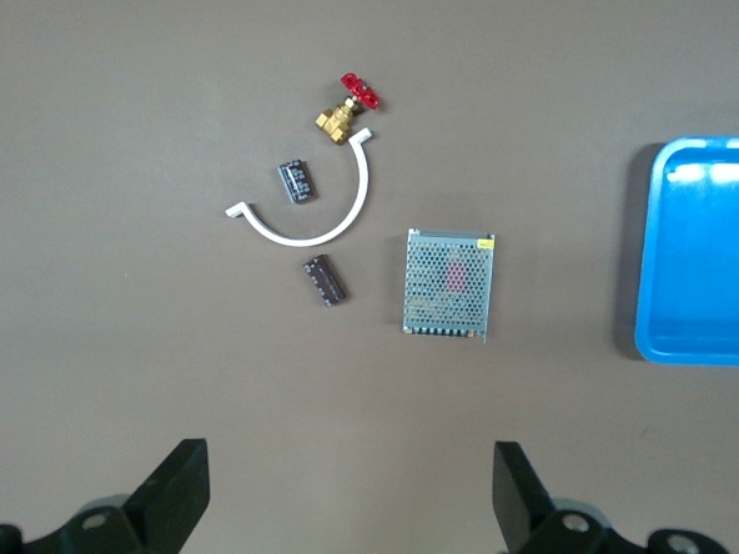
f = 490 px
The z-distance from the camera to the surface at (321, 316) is 0.624 metres.
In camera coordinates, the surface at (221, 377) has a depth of 0.648 metres.
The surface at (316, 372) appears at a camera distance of 0.636 metres.
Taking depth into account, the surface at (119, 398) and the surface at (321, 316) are 0.306 metres apart.
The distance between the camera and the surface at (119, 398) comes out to 0.663 metres.
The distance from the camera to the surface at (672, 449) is 0.615 metres.
